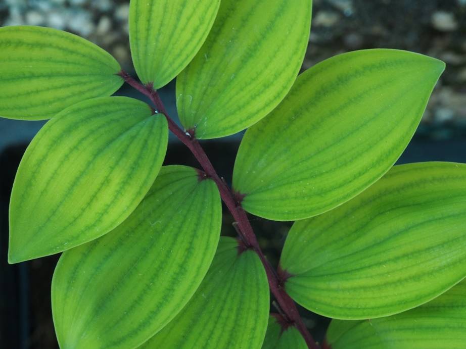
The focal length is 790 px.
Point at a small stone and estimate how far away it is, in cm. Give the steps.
Location: (325, 19)
Endpoints: (312, 21), (339, 16)
Size in pixels = sqrt((339 - 312)^2 + (21 - 16)^2) = 27 px
Real size: about 1.5 cm
Distance = focal length * real size / size in pixels = 790 * 1.5 / 27 = 43.9 cm
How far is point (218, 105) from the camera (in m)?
0.285
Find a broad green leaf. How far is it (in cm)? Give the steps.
Location: (333, 133)
Endpoints: (243, 205), (428, 57)
Size in pixels = sqrt((428 - 243)^2 + (205 - 57)^2) = 237 px
Real size: about 8.5 cm
Distance = focal length * real size / size in pixels = 790 * 8.5 / 237 = 28.3 cm
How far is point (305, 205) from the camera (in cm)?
28.2
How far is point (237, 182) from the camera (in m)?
0.295
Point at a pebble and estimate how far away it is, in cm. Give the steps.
Location: (444, 21)
Endpoints: (431, 17), (457, 26)
Size in pixels = sqrt((457 - 431)^2 + (26 - 17)^2) = 28 px
Real size: about 1.5 cm
Distance = focal length * real size / size in pixels = 790 * 1.5 / 28 = 42.3 cm
